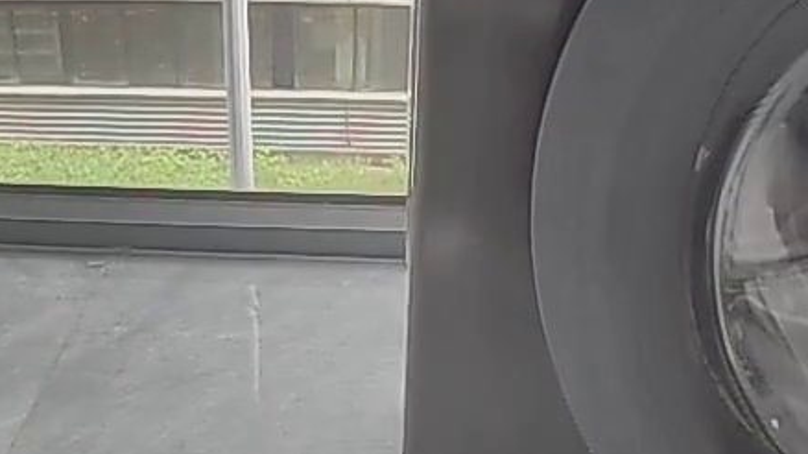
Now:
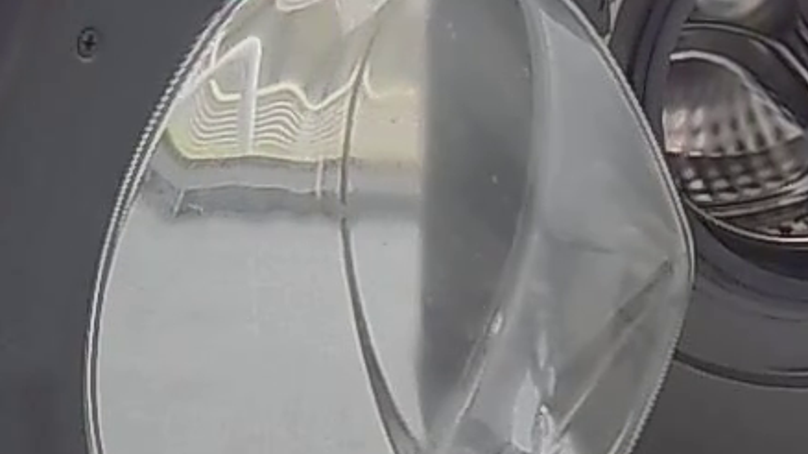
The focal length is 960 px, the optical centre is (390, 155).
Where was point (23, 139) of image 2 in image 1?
moved
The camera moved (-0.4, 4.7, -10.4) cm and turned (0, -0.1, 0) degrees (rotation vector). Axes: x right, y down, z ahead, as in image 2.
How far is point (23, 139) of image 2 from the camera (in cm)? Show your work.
In image 1: it moved, so can't triangulate
Estimated depth ≈ 23.7 cm
